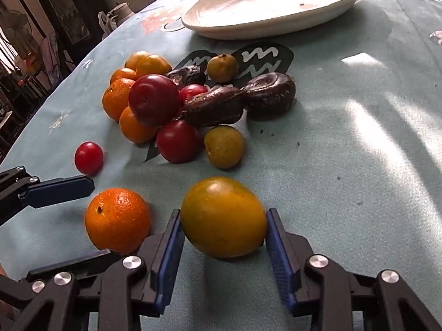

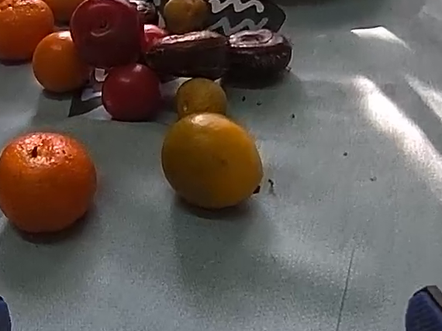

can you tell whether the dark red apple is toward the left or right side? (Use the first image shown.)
left
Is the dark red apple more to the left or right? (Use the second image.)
left
